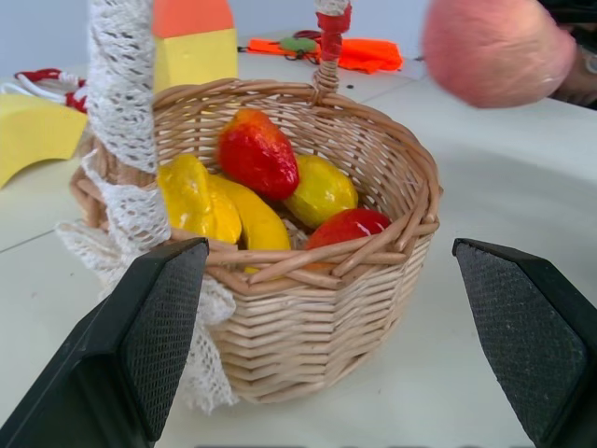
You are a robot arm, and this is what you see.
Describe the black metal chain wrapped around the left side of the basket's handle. The left side of the handle is wrapped in white lace, not a black metal chain.
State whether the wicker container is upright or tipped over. It is standing upright.
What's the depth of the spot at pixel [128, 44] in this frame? 9.4 centimeters
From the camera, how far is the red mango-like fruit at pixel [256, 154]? 25.5 centimeters
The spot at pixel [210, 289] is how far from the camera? 12.8 centimeters
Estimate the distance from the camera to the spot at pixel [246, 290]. 13.1 centimeters
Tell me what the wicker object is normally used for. It is a basket, normally used for holding and carrying things.
